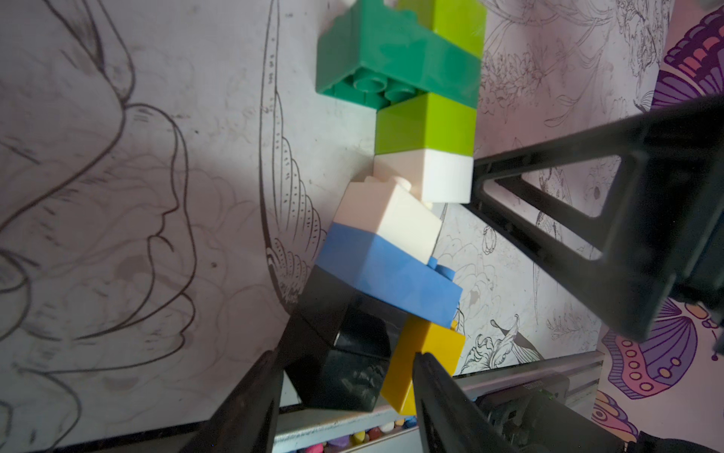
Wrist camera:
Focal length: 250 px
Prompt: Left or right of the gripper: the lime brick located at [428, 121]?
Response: Right

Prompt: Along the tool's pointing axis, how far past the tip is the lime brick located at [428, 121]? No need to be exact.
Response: 4 cm

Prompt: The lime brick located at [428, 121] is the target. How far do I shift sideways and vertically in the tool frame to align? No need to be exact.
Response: Right by 3 cm, then up by 8 cm

